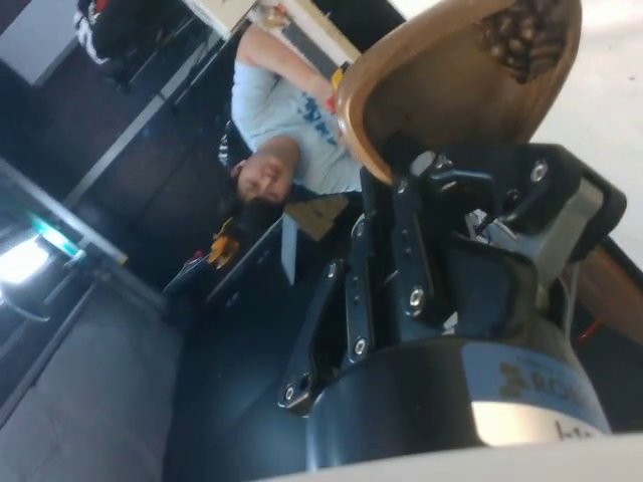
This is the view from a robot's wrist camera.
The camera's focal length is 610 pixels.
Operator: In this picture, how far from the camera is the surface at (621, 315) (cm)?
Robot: 130
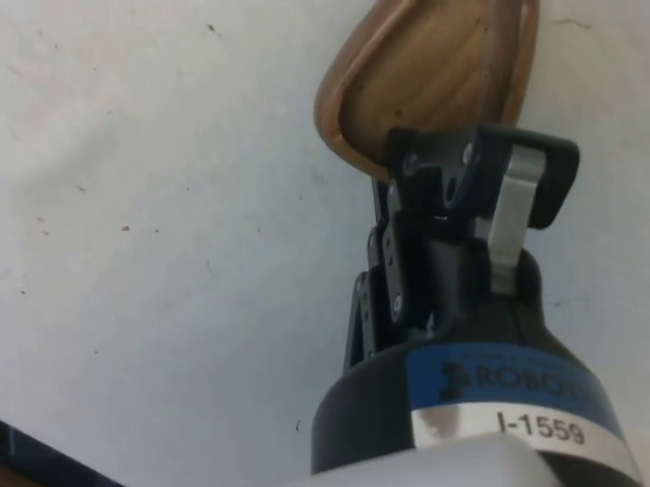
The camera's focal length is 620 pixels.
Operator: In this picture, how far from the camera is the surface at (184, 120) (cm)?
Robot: 30
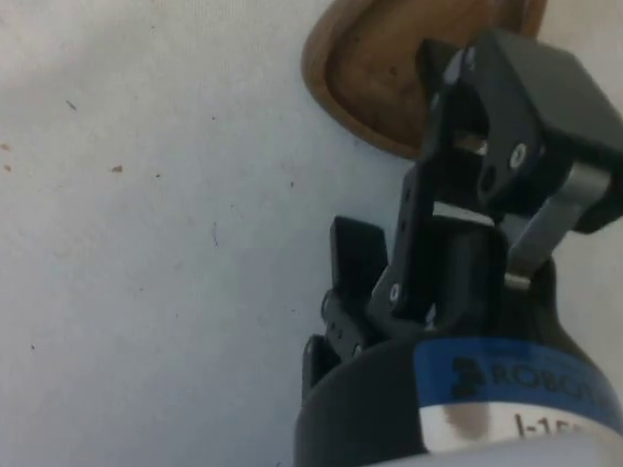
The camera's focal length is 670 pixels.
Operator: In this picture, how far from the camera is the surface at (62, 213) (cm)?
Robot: 32
